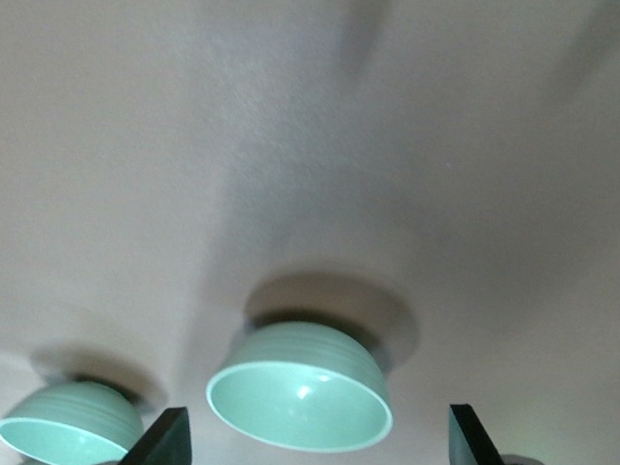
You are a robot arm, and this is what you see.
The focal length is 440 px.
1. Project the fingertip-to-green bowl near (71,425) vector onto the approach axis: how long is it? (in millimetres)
210 mm
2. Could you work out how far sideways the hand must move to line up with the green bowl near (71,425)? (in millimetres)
left by 234 mm
